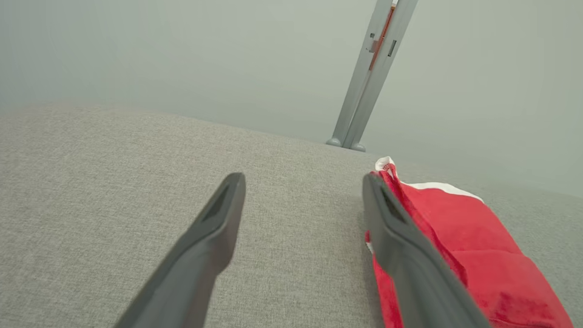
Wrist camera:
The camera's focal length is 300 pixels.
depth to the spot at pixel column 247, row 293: 21.3 centimeters
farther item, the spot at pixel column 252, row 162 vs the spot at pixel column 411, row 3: The spot at pixel column 411, row 3
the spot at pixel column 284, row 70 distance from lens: 67.2 centimeters
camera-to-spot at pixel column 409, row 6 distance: 60.0 centimeters
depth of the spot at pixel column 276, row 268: 23.5 centimeters
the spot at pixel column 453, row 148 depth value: 77.2 centimeters
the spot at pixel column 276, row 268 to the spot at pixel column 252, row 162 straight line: 14.9 centimeters
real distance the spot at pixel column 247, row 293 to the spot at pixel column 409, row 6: 63.2 centimeters
